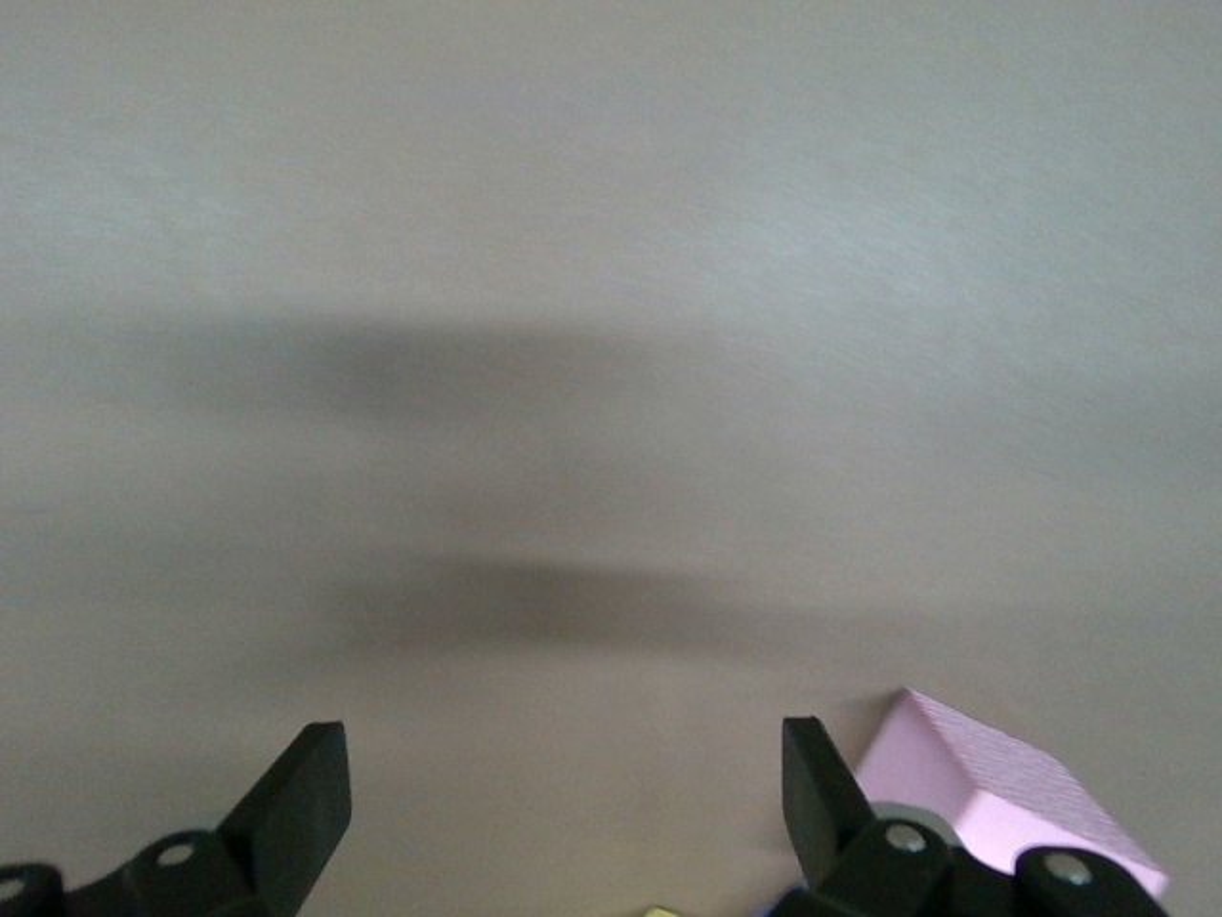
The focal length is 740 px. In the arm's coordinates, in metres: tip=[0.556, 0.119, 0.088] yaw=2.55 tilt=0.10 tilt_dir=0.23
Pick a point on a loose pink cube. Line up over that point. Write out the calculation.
Loose pink cube: pixel (1003, 795)
Where the gripper would land: (599, 585)
Gap right in the image ≈ 0.117 m
Gap up in the image ≈ -0.043 m
Image right, in the arm's axes = (cos(yaw), sin(yaw)) = (cos(2.55), sin(2.55)) = (-0.830, 0.558)
Image up, in the arm's axes = (-sin(yaw), cos(yaw)) = (-0.558, -0.830)
Move = gap right * image right + gap up * image up = 0.117 * (-0.830, 0.558) + (-0.043) * (-0.558, -0.830) = (-0.073, 0.101) m
New position = tip + move = (0.556, 0.119) + (-0.073, 0.101) = (0.483, 0.220) m
Distance to move = sqrt((-0.073)^2 + 0.101^2) = 0.125 m
Lined up before the move (within 0.02 m)? 0.125 >= 0.02, so no
